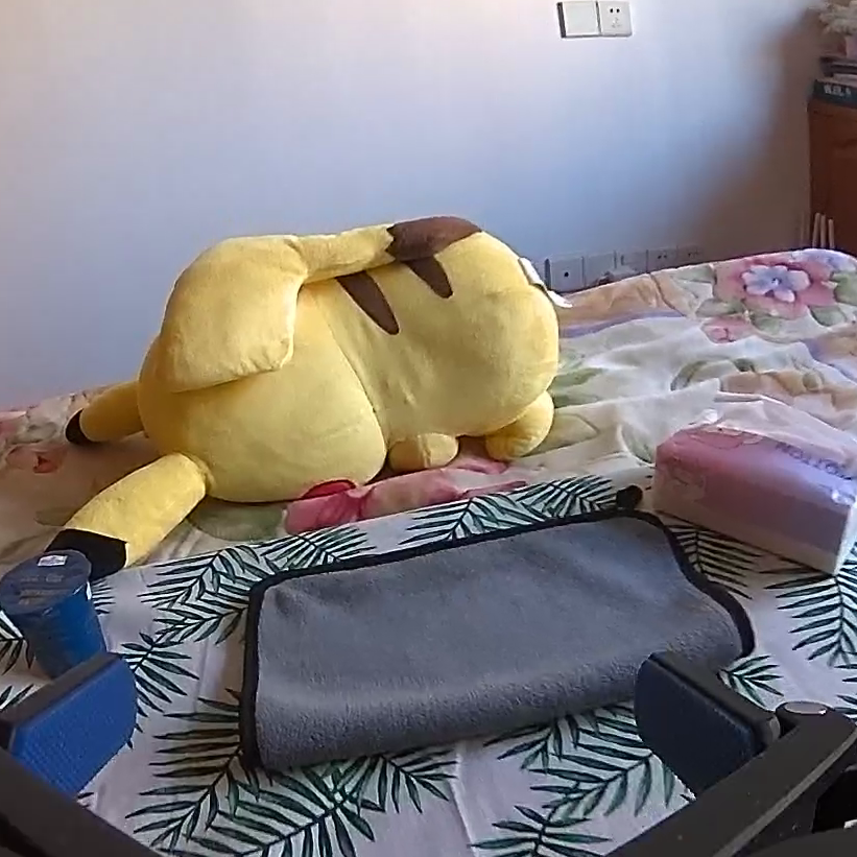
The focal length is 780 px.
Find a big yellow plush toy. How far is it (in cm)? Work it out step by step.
Pixel: (299, 362)
Edge pixels: (250, 238), (320, 482)
Size in pixels = √((320 − 250)² + (482 − 238)²) = 254 px
Physical size ≈ 22.3 cm
Depth = focal length × physical size ÷ size in pixels = 780 × 22.3 ÷ 254 = 68.5 cm
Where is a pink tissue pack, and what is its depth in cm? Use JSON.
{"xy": [791, 494], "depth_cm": 47.5}
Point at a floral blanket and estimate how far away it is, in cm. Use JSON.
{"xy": [641, 338], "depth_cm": 89.1}
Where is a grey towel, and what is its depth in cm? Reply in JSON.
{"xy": [490, 635], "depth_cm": 46.2}
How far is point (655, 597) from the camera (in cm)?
46.4
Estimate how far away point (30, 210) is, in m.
1.471
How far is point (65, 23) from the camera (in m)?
1.291
